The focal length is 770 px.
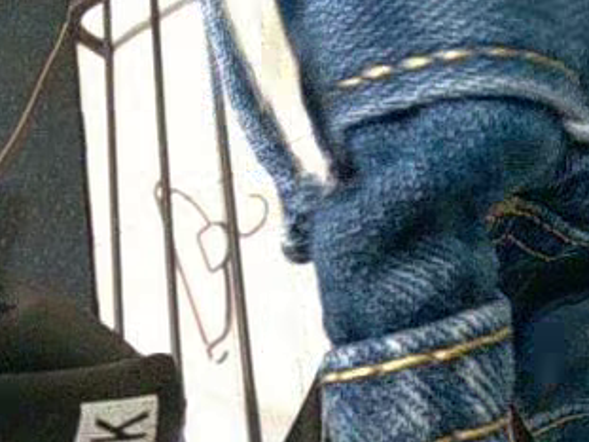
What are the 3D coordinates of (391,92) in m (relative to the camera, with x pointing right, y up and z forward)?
(0.009, 0.012, 0.073)

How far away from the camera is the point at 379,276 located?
6.8cm

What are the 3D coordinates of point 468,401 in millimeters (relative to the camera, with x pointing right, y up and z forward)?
(15, -16, 66)

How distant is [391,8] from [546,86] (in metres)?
0.02

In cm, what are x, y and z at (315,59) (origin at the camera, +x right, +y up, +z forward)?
(0.2, 1.6, 7.7)

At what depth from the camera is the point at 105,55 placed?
1370mm

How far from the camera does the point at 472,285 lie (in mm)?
68

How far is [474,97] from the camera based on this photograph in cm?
7.1

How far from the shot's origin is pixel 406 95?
2.83 inches

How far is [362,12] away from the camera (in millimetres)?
76

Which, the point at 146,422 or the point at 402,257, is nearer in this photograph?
the point at 402,257

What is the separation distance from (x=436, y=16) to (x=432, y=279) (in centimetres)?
2.6

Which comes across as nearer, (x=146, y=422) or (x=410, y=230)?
(x=410, y=230)

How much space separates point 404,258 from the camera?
68 millimetres

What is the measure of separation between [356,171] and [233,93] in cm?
2.2

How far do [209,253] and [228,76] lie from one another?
3.440ft

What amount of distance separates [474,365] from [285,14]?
4.1cm

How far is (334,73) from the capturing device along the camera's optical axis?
0.249 ft

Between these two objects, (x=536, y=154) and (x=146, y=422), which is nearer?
(x=536, y=154)

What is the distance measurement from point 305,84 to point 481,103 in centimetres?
1.8

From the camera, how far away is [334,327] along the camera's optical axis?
0.231ft
